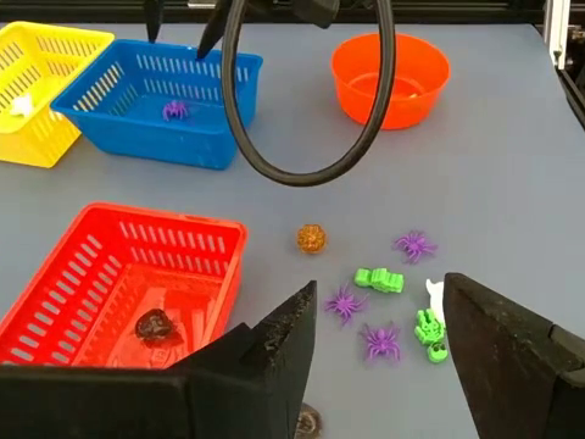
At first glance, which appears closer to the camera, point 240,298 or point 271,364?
point 271,364

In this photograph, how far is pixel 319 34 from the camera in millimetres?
506

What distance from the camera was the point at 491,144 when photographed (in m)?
0.370

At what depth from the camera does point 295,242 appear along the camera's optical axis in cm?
31.7

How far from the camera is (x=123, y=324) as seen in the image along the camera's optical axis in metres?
0.282

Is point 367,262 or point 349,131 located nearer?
point 367,262

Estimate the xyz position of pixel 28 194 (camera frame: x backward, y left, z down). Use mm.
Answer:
(-366, 227, -22)

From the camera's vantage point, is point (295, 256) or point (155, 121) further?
point (155, 121)

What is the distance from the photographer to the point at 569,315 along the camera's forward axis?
0.859 ft

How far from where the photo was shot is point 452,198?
1.094 ft

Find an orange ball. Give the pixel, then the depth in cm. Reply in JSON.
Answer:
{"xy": [311, 238], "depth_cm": 30.1}

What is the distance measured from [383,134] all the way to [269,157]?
0.115m

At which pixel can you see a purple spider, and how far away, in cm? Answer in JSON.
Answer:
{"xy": [176, 110], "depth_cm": 41.4}

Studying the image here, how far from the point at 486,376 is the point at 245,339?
4.7cm

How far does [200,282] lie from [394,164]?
0.656 feet

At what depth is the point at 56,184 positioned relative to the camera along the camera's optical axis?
14.62 inches

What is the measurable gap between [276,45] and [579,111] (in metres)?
0.357

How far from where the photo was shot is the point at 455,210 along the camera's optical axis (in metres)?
0.325

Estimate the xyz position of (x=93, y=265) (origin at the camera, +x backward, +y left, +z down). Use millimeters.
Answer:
(-281, 134, 31)

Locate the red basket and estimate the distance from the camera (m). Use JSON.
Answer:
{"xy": [112, 281], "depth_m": 0.297}
